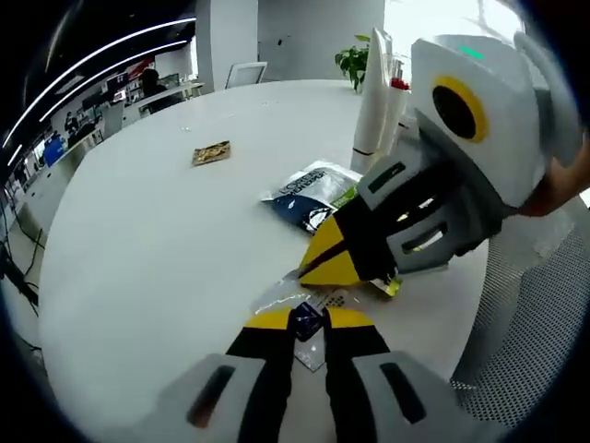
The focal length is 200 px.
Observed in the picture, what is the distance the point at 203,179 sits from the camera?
0.749ft

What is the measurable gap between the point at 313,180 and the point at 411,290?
0.509ft

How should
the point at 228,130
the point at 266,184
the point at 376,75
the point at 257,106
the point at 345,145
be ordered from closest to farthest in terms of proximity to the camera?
the point at 376,75
the point at 266,184
the point at 345,145
the point at 228,130
the point at 257,106

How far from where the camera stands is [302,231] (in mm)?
174

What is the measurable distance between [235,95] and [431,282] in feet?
2.821

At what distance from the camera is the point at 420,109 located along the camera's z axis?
0.225 ft

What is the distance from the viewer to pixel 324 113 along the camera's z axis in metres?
0.443

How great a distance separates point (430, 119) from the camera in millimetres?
65

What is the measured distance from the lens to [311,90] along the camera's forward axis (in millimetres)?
717

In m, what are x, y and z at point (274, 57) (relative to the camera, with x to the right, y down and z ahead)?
(-0.433, -2.843, 2.497)

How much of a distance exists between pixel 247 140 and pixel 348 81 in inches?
55.99

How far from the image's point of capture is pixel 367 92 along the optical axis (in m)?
0.165

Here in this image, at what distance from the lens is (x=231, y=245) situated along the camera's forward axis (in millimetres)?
161

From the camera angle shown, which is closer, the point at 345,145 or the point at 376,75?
the point at 376,75

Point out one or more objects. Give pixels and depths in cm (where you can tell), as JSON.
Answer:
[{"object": "clear sachet", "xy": [310, 323]}, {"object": "white table", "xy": [157, 249], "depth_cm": 15.1}]

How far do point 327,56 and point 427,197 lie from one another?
9.901 feet

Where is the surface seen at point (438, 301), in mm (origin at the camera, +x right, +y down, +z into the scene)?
(119, 69, 124)

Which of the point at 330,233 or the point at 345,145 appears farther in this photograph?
the point at 345,145
